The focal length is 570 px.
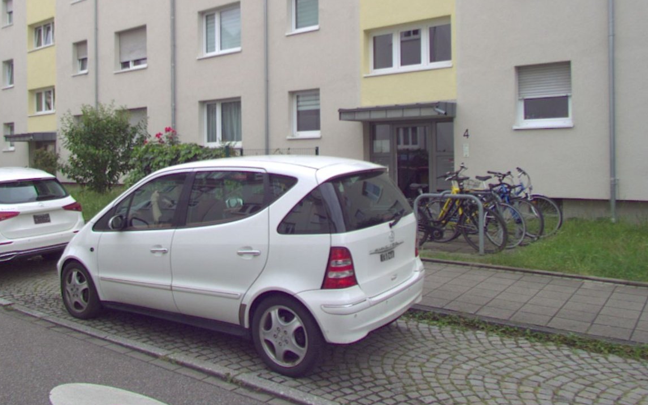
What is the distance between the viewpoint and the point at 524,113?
1229 centimetres

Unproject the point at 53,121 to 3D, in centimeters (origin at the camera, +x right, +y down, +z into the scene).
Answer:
(-1088, -314, 2128)

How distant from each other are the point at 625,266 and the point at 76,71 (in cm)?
1953

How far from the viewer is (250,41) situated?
15617 millimetres

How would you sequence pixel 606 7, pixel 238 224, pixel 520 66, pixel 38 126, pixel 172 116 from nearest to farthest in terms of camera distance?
pixel 238 224, pixel 606 7, pixel 520 66, pixel 172 116, pixel 38 126

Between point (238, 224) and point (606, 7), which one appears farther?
point (606, 7)

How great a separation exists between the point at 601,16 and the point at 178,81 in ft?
37.5

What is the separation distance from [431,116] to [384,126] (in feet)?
6.51

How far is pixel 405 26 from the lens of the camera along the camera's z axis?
13501 mm

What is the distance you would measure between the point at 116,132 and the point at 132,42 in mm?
4906

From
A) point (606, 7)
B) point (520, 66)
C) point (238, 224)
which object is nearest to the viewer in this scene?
point (238, 224)

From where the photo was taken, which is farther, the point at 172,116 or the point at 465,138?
the point at 172,116

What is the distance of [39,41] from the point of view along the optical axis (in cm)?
2256

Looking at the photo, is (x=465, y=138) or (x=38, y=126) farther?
(x=38, y=126)

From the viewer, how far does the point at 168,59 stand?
17.5 metres

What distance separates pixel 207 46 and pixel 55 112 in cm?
824

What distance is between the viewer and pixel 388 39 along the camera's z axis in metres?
14.9

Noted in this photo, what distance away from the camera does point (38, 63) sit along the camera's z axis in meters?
21.6

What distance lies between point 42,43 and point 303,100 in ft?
44.9

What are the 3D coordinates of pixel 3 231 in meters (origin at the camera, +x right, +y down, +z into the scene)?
(-4.13, 0.39, 6.82)

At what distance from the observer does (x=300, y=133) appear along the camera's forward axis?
15.2 m

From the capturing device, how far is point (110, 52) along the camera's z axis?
62.5ft

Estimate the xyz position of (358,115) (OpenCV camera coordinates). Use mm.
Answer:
(750, -1887, 12874)
